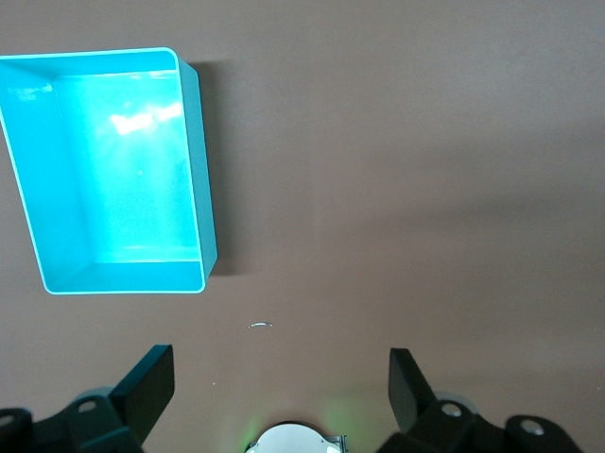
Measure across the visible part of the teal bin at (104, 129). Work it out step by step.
Physical size: about 25.0 cm
Edges: (18, 183), (206, 163)
Size in the image = sqrt((206 - 18)^2 + (183 - 163)^2) = 189 px
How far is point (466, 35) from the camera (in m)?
0.505
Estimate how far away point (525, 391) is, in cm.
65.9
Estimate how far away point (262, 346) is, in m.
0.657
